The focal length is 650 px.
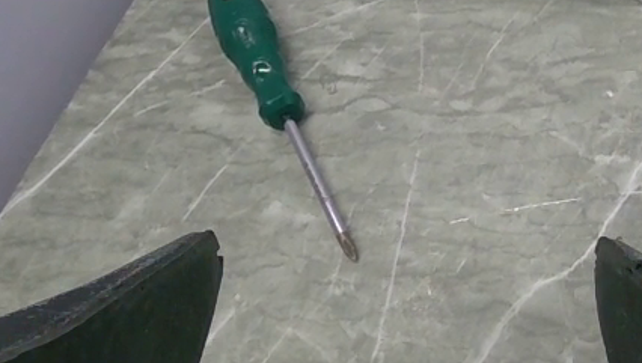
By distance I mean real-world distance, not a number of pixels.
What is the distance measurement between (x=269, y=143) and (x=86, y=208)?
0.282 feet

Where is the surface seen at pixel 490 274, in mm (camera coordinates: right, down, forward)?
(62, 34, 234)

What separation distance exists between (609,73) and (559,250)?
87 millimetres

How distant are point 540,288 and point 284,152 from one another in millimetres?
126

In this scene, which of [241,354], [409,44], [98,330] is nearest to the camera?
[98,330]

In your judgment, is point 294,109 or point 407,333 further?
point 294,109

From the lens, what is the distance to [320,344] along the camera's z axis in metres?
0.241

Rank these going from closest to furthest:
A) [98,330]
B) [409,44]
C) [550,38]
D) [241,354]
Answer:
[98,330] → [241,354] → [550,38] → [409,44]

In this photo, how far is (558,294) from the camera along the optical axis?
0.222 metres

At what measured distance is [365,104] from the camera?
0.293 meters

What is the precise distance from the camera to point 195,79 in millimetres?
333

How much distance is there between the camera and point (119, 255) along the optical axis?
29.0 cm

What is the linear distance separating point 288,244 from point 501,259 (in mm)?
85

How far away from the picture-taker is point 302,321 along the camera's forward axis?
0.248m

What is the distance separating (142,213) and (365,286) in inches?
4.32

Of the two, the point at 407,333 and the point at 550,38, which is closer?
the point at 407,333

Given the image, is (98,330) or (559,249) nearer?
(98,330)

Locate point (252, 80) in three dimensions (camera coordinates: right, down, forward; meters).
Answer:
(-0.029, -0.045, 0.297)

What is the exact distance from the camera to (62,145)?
335mm

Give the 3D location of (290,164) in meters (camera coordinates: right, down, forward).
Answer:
(-0.012, -0.007, 0.288)

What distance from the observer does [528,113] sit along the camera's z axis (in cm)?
26.5

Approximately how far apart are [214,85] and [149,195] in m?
0.062

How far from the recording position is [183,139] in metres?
0.315
